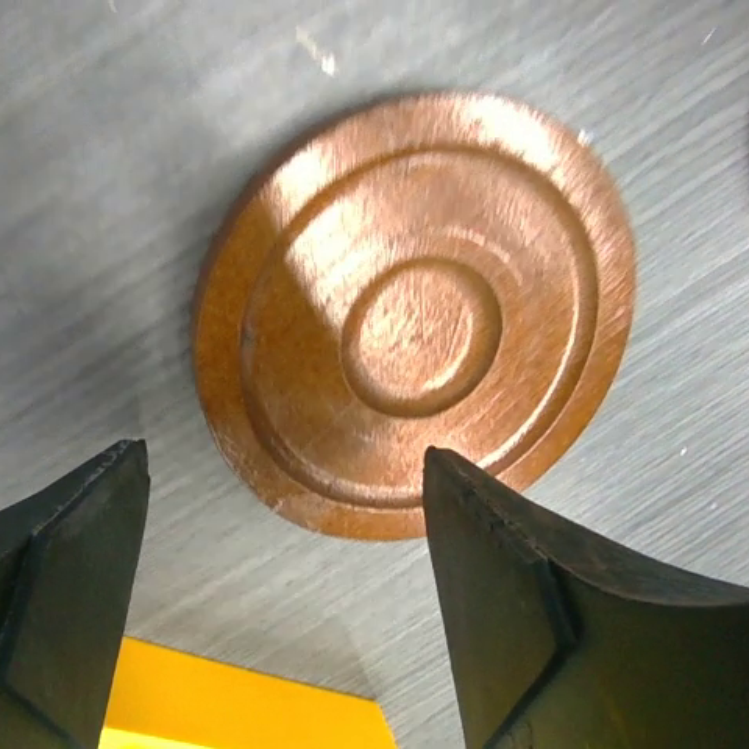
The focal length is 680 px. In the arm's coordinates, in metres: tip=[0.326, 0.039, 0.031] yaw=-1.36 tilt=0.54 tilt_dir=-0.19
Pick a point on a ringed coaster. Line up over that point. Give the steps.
Ringed coaster: pixel (417, 284)
Going straight down, the gripper lands at: (271, 434)
Offset right in the picture ≈ 0.035 m
Offset up in the picture ≈ 0.034 m
Picture right, in the arm's axes = (cos(yaw), sin(yaw)) = (cos(-1.36), sin(-1.36)) = (0.209, -0.978)
Picture up, in the arm's axes = (-sin(yaw), cos(yaw)) = (0.978, 0.209)
Move = offset right × picture right + offset up × picture up = 0.035 × (0.209, -0.978) + 0.034 × (0.978, 0.209) = (0.041, -0.027) m
Target = tip + move = (0.326, 0.039) + (0.041, -0.027) = (0.367, 0.012) m
Distance to move = √(0.041² + (-0.027)²) = 0.049 m
Lined up before moving (within 0.02 m)? 0.049 ≥ 0.02, so no
